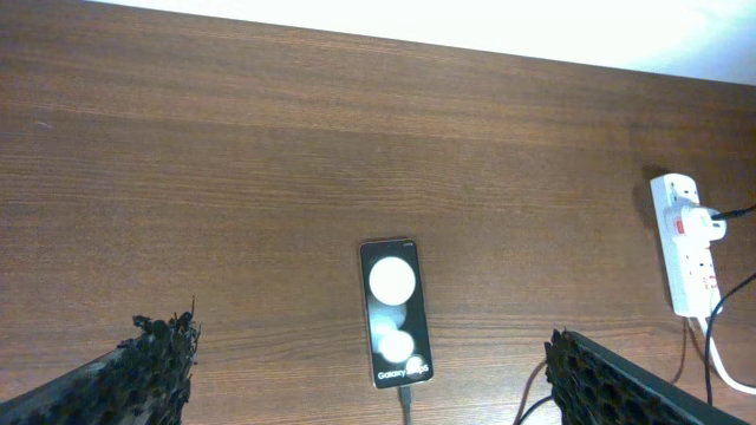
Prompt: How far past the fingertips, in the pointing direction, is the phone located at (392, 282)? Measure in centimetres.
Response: 30 cm

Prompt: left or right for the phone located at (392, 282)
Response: right

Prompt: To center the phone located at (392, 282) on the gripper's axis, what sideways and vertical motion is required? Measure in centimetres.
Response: 2 cm to the right; 20 cm down

